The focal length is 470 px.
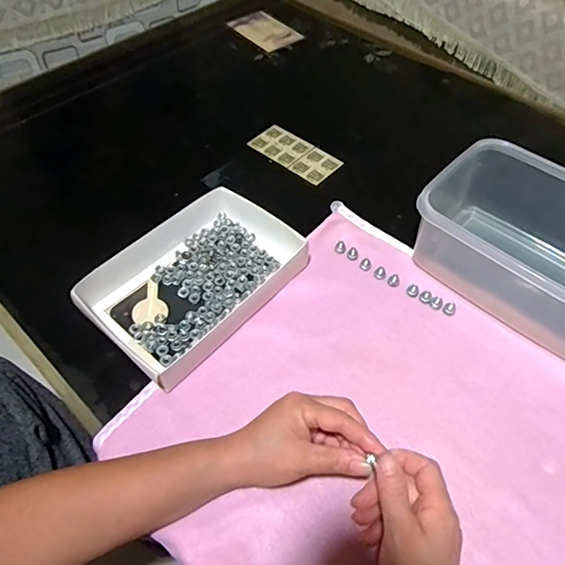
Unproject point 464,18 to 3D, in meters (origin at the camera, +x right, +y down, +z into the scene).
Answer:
(0.449, -0.653, 1.158)

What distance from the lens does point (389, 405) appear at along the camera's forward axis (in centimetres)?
43.1

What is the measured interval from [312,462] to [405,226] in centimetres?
31.9

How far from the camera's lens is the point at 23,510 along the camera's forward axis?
1.055 ft

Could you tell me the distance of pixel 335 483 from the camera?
38.7 centimetres

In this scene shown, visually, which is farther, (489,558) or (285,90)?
(285,90)

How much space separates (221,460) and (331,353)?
160mm

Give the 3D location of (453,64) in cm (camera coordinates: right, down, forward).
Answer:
(45.9, -58.6, 125.8)

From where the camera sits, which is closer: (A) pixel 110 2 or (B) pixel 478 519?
(B) pixel 478 519

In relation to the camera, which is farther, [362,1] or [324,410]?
[362,1]

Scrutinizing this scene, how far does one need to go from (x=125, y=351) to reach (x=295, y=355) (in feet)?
0.536

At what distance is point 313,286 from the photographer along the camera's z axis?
0.509m

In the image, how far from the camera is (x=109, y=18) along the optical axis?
3.910 feet

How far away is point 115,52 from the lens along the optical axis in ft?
2.521

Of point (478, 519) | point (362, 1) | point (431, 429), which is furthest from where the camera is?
point (362, 1)

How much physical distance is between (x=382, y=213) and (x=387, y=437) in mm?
302

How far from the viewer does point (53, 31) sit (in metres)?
1.092

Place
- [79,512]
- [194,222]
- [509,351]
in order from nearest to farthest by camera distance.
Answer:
[79,512]
[509,351]
[194,222]

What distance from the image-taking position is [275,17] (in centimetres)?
86.4

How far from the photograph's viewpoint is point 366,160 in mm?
636

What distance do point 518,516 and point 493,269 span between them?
23.6 centimetres

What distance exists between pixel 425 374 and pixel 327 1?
1.342 m

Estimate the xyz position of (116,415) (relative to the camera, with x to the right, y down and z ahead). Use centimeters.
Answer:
(-14.7, 11.8, 41.5)
